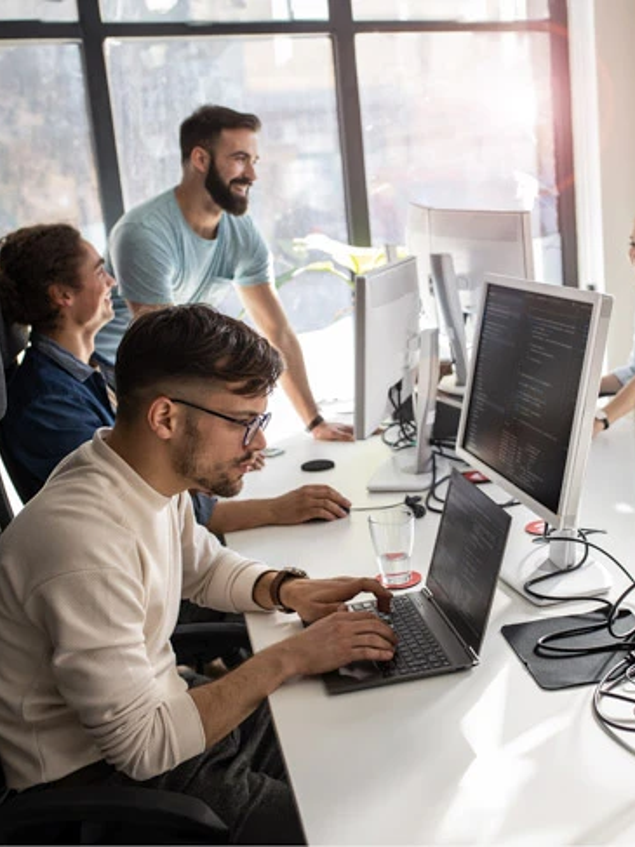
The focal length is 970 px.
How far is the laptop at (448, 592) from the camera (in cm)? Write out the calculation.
Endpoints: (467, 479), (331, 694)
Actual size ~ 37.8 cm
Apparent size = sqrt((467 - 331)**2 + (694 - 479)**2) = 254 px
Distance from the camera = focal length * actual size / apparent size = 970 * 37.8 / 254 = 144.4 cm
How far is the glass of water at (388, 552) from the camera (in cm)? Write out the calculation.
Endpoints: (388, 507), (405, 588)
Actual size ~ 14.4 cm
Apparent size = sqrt((405 - 388)**2 + (588 - 507)**2) = 83 px
Distance from the camera = focal length * actual size / apparent size = 970 * 14.4 / 83 = 168.3 cm
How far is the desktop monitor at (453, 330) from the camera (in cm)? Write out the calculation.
Endpoints: (438, 252), (464, 387)
Actual size ~ 35.3 cm
Apparent size = sqrt((464 - 438)**2 + (387 - 252)**2) = 137 px
Distance from the camera = focal length * actual size / apparent size = 970 * 35.3 / 137 = 249.9 cm
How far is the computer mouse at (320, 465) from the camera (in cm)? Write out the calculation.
Endpoints: (300, 467), (335, 464)
Actual size ~ 9.1 cm
Apparent size = sqrt((335 - 300)**2 + (467 - 464)**2) = 35 px
Distance from the camera = focal length * actual size / apparent size = 970 * 9.1 / 35 = 252.2 cm
